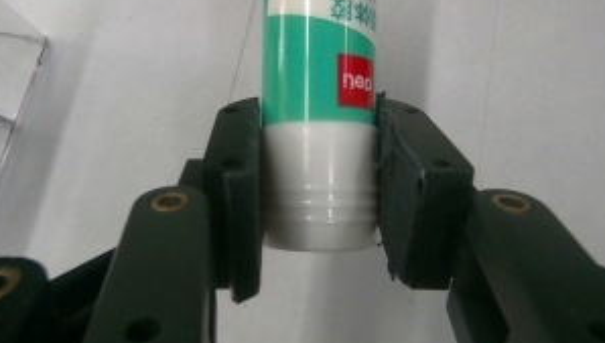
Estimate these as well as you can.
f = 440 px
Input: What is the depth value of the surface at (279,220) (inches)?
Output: 3
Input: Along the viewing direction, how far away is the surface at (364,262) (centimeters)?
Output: 14
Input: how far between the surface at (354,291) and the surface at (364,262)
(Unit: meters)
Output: 0.01
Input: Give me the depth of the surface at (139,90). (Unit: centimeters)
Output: 18
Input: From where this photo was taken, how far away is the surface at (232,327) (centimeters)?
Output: 14
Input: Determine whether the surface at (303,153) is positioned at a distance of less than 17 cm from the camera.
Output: yes
